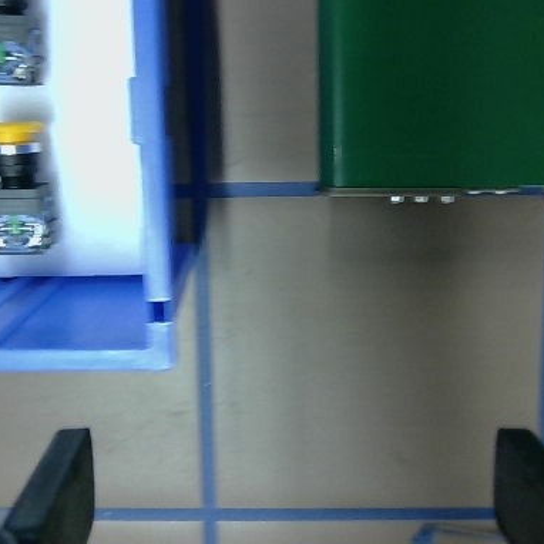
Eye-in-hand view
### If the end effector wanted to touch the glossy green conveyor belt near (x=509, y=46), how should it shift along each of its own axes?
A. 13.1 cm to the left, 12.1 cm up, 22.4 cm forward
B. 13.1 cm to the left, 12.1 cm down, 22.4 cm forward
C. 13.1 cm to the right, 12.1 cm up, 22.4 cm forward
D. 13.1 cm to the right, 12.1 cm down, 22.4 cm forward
C

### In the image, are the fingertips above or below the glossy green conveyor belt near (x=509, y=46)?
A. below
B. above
A

